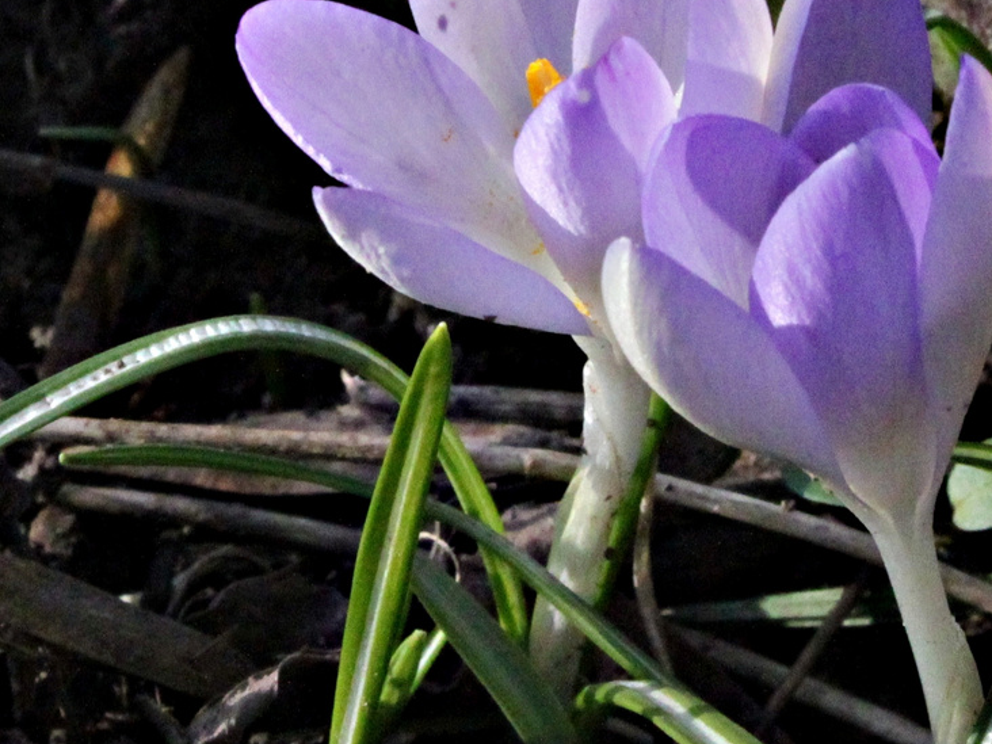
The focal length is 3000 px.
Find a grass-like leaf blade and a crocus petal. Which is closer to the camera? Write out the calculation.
Grass-like leaf blade: at (52, 407), depth ≈ 27.8 cm
Crocus petal: at (966, 247), depth ≈ 23.6 cm
Comparison: 23.6 < 27.8
Closer to the camera: crocus petal
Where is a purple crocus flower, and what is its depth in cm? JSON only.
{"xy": [828, 279], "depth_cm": 23.3}
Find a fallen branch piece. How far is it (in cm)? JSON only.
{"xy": [0, 615], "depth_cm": 29.6}
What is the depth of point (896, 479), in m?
0.24
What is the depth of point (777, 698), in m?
0.30
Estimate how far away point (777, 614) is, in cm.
31.2
